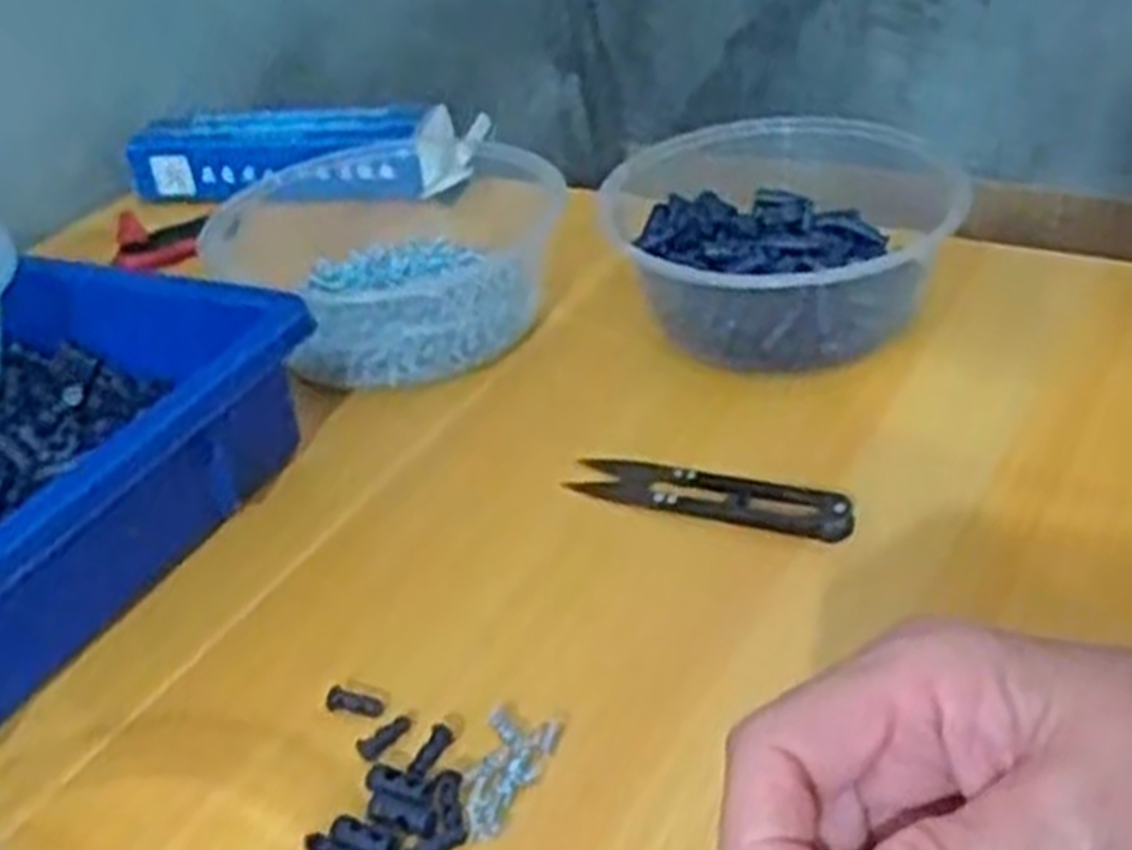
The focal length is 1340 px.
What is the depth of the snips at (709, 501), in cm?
45.3
